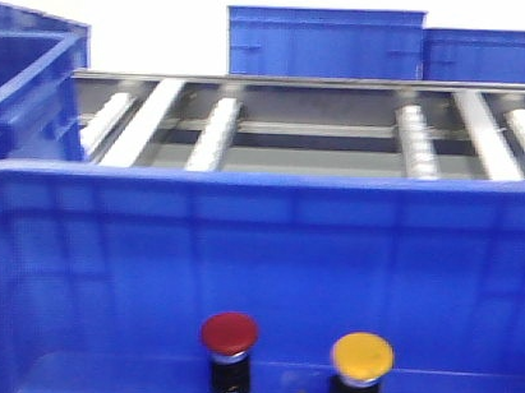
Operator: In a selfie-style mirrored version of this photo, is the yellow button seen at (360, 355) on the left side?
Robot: yes
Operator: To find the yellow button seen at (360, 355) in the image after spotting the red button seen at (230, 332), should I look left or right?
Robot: right
